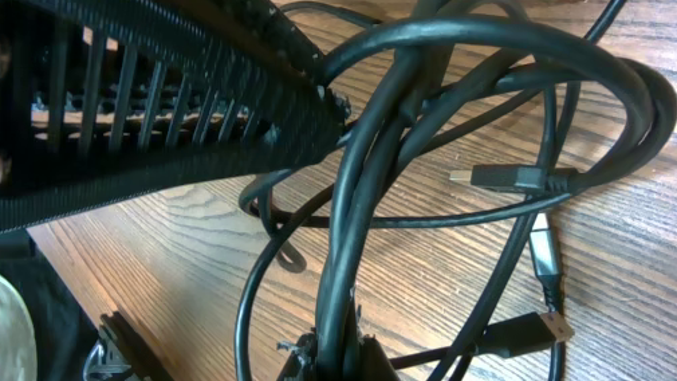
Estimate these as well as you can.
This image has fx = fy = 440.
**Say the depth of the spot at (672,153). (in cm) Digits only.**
16.2

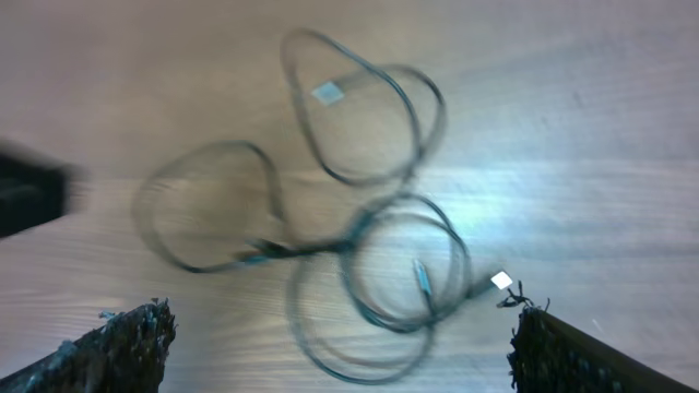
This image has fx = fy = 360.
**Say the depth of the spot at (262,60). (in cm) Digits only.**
45.2

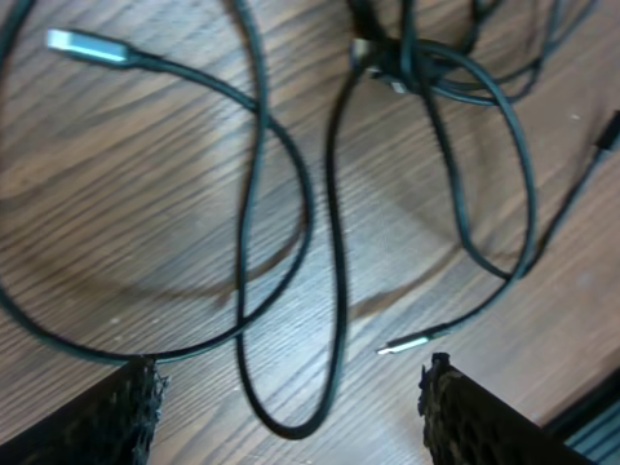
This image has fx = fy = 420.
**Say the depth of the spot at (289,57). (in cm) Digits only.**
19.4

